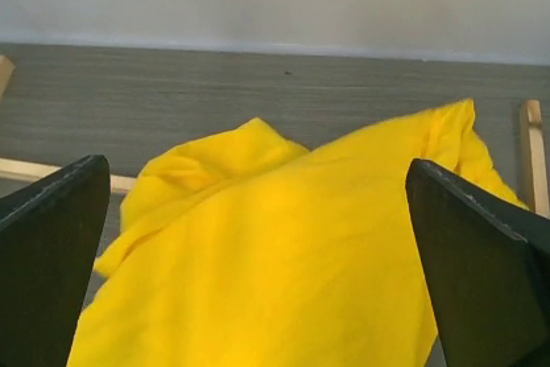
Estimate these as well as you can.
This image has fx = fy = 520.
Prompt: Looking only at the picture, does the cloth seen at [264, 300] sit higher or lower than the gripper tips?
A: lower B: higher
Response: A

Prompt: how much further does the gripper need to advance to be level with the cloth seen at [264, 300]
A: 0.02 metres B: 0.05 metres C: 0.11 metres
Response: B

